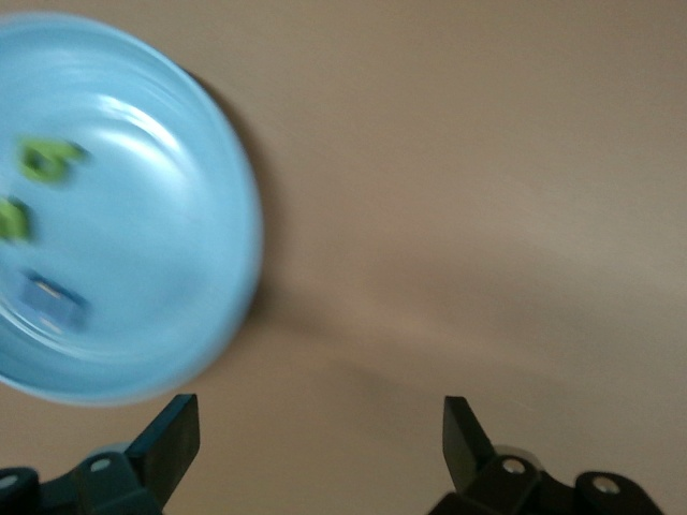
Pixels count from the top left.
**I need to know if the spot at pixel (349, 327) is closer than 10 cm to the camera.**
no

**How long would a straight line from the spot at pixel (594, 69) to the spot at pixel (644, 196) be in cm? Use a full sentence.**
As the crow flies, the spot at pixel (594, 69) to the spot at pixel (644, 196) is 7.5 cm.

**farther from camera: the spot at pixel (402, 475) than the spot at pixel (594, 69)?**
yes

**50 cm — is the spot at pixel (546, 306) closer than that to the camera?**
yes

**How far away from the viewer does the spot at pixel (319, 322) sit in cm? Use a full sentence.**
Seen from the camera, the spot at pixel (319, 322) lies at a depth of 24.5 cm.

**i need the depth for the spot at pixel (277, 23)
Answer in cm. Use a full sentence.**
The spot at pixel (277, 23) is at a depth of 21.9 cm.

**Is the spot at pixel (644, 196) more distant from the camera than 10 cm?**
yes

